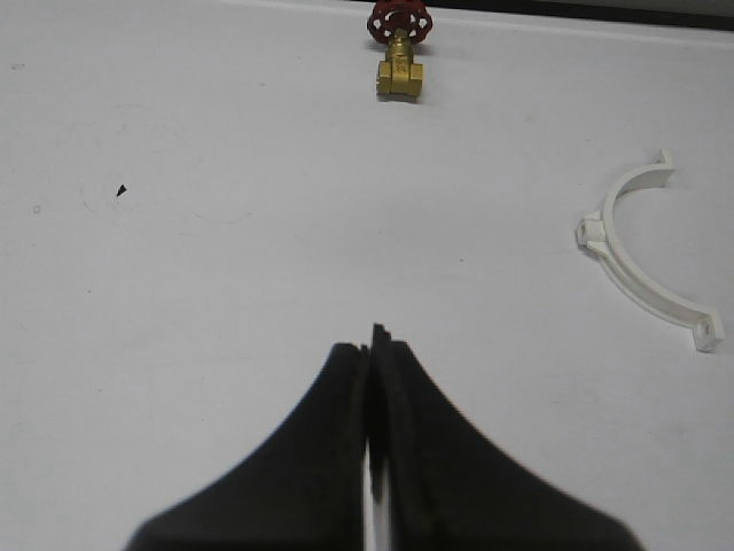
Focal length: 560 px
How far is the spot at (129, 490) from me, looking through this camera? 28.0 centimeters
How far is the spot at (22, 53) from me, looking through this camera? 43.7 centimeters
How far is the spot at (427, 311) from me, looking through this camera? 34.8 centimeters
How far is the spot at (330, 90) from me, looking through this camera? 44.7 centimeters
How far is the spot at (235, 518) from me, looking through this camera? 6.1 centimeters
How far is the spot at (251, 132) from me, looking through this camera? 41.6 centimeters
